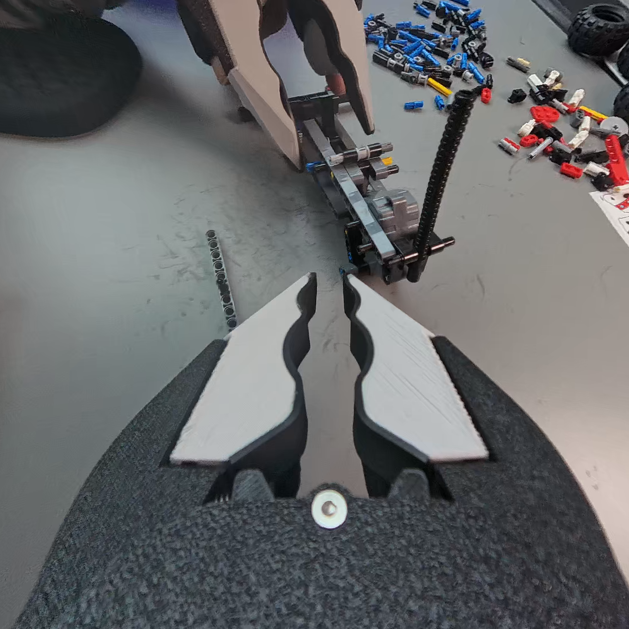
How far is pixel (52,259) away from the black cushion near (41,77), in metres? Around 0.143 metres, point to point.
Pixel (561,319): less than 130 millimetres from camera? Nope
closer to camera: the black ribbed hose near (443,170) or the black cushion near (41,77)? the black ribbed hose
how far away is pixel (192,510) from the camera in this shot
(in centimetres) It's 5.3 centimetres away.
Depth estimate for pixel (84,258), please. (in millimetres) Estimated at 206 millimetres.
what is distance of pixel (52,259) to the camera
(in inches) Depth: 8.1 inches.
